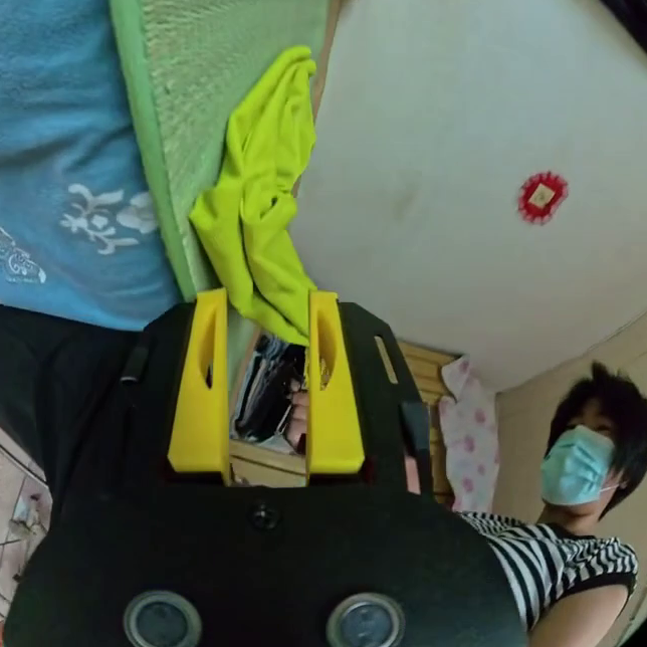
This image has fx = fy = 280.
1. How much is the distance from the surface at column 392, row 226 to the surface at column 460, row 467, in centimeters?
170.8 cm.
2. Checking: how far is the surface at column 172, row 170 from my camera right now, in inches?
4.1 in.
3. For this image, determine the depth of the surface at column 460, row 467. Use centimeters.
181.3 cm.
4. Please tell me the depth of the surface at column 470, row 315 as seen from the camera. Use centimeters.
184.8 cm.
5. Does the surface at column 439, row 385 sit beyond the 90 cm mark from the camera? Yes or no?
Yes.
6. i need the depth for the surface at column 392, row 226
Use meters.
1.337 m.
